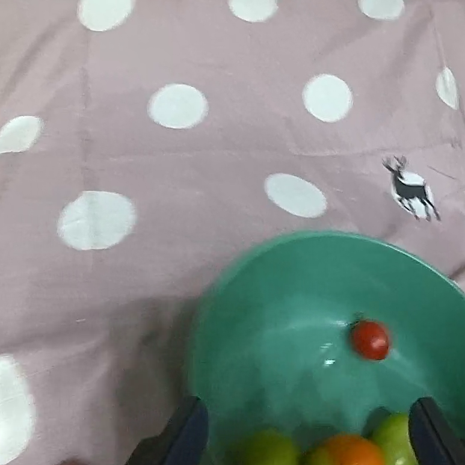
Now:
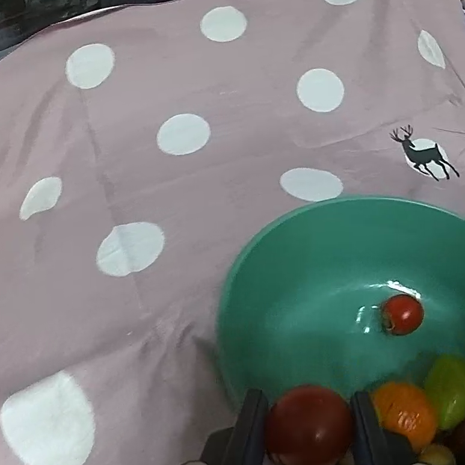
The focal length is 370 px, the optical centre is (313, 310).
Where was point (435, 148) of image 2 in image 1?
[423, 187]
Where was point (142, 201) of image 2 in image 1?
[119, 169]
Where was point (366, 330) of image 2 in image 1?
[325, 368]
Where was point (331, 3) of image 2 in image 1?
[365, 13]
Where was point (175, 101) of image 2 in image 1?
[179, 69]
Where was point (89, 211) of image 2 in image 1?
[62, 166]
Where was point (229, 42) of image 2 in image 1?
[252, 23]
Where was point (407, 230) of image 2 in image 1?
[389, 278]
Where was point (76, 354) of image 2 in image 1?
[20, 331]
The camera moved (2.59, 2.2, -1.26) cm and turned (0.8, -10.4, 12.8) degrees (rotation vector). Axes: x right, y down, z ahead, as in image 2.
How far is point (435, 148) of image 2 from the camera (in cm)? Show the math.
Same point in image 1: (423, 187)
Lens distortion: too large to triangulate
Depth by eye ≈ 47.9 cm
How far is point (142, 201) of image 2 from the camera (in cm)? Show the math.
Same point in image 1: (119, 169)
Lens distortion: too large to triangulate
Depth by eye ≈ 34.4 cm
